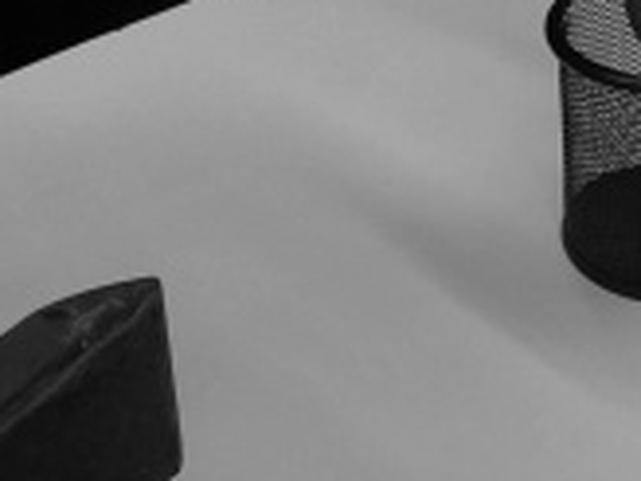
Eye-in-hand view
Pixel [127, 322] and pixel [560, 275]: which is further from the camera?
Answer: Pixel [560, 275].
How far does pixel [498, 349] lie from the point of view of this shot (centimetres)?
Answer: 30.5 cm.
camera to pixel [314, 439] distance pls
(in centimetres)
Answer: 29.5 cm.
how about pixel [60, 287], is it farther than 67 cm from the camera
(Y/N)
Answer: N.
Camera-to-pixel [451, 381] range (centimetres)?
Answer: 29.9 cm.
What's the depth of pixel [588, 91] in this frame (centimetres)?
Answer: 26.3 cm.
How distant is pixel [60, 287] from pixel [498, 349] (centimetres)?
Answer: 19.0 cm.
